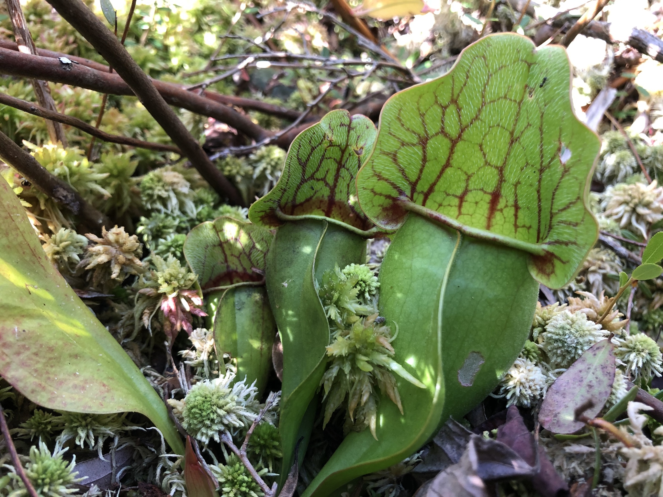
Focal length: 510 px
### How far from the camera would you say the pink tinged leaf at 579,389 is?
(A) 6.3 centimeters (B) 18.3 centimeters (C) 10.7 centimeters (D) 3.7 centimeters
(C) 10.7 centimeters

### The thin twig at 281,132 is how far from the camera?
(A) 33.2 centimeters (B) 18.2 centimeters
(B) 18.2 centimeters

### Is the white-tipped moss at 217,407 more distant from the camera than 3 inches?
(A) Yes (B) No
(A) Yes

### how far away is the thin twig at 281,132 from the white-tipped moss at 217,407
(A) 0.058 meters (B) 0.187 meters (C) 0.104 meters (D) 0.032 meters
(C) 0.104 meters

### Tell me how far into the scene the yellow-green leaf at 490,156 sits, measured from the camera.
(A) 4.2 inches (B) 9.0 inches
(A) 4.2 inches

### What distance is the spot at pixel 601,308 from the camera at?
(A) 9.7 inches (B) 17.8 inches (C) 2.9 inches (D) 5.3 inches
(D) 5.3 inches

